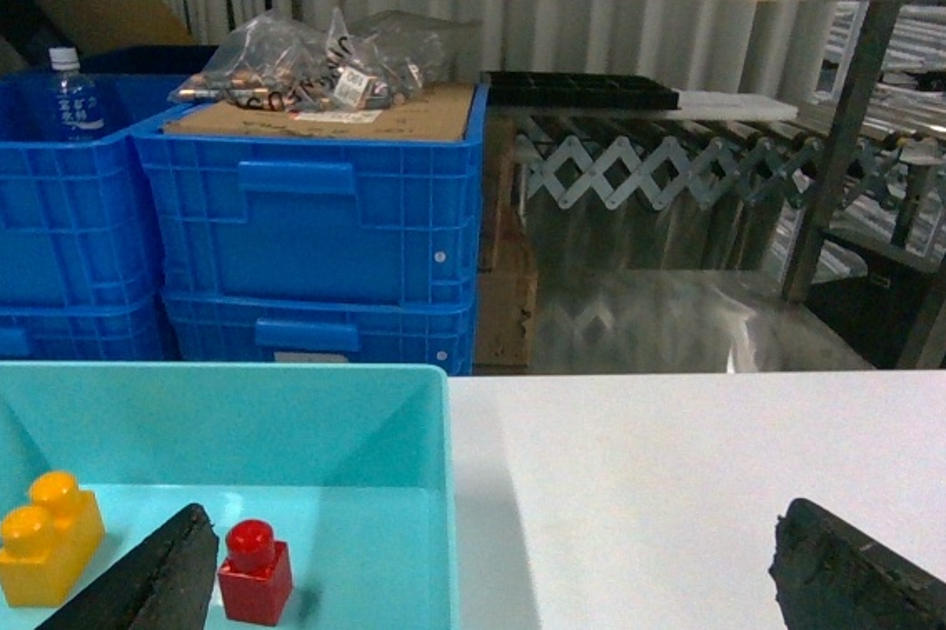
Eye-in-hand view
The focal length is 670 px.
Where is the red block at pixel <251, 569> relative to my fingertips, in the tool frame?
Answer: 107 millimeters to the left; 215 millimeters down; 179 millimeters forward
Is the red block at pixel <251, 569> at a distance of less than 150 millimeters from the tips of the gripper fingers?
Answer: nope
